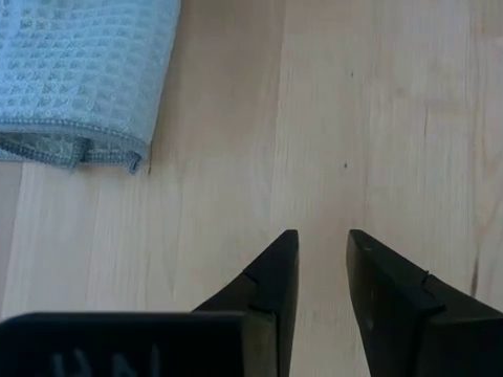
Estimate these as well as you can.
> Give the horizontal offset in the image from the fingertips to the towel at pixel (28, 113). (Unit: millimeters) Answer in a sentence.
The off-center distance of the towel at pixel (28, 113) from the gripper centerline is 122mm to the left.
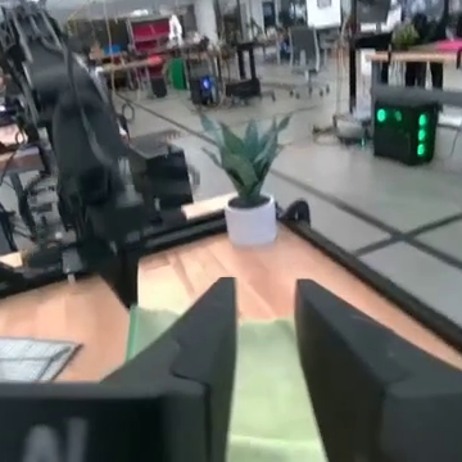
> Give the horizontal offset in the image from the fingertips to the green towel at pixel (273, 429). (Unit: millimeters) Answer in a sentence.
The off-center distance of the green towel at pixel (273, 429) from the gripper centerline is 31mm to the right.
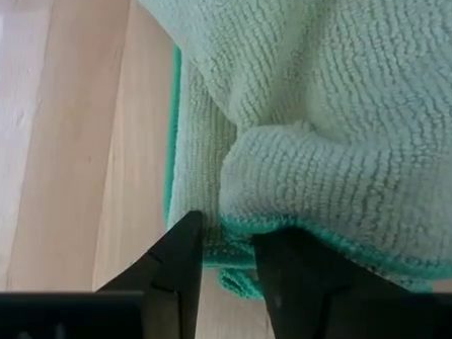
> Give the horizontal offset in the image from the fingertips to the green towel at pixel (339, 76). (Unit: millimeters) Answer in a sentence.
The off-center distance of the green towel at pixel (339, 76) from the gripper centerline is 28mm to the right.
